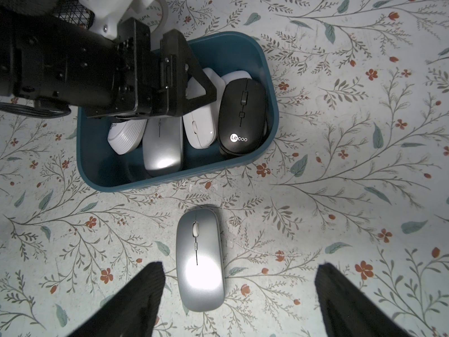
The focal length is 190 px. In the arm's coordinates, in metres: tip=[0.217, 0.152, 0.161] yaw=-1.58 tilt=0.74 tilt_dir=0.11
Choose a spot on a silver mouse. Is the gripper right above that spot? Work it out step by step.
Silver mouse: at (199, 259)
Where the gripper would land: (256, 241)
Error right in the image ≈ -0.065 m
Error up in the image ≈ -0.018 m
Image right, in the arm's axes = (cos(yaw), sin(yaw)) = (cos(-1.58), sin(-1.58)) = (-0.009, -1.000)
Image up, in the arm's axes = (-sin(yaw), cos(yaw)) = (1.000, -0.009)
Move = error right × image right + error up × image up = -0.065 × (-0.009, -1.000) + (-0.018) × (1.000, -0.009) = (-0.017, 0.065) m
Goal = tip + move = (0.217, 0.152) + (-0.017, 0.065) = (0.200, 0.217) m
Length of the move = √((-0.017)² + 0.065²) = 0.067 m
Lined up (within 0.02 m)? 0.067 ≥ 0.02, so no
